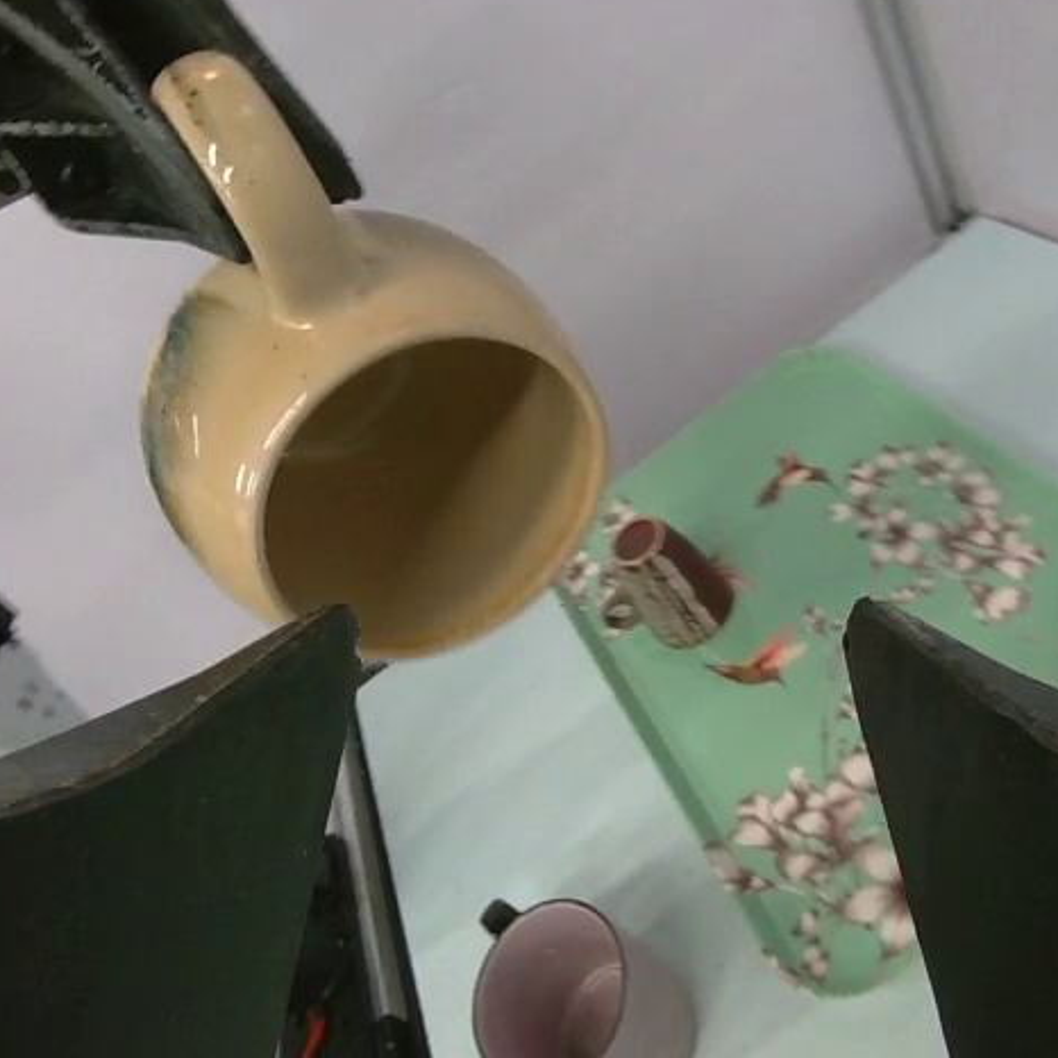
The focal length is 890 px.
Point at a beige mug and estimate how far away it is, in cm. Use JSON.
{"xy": [378, 432], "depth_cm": 23.7}
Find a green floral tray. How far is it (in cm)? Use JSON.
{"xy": [832, 491], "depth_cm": 65.5}
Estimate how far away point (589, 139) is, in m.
0.687
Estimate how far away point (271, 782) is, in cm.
11.2
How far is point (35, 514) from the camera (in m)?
0.691
